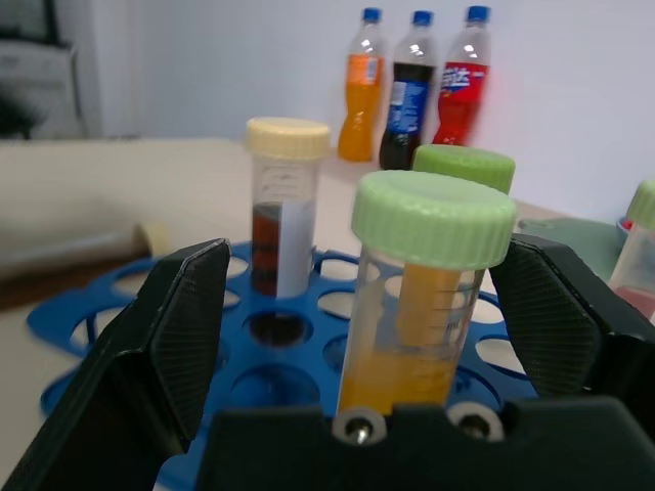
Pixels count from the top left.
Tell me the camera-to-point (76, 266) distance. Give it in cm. 24.2 cm
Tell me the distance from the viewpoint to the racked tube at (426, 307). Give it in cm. 7.6 cm
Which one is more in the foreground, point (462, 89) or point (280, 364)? Point (280, 364)
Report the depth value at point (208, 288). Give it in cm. 8.7 cm
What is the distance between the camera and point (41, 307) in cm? 14.8 cm
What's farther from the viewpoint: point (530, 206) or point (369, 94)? Point (369, 94)
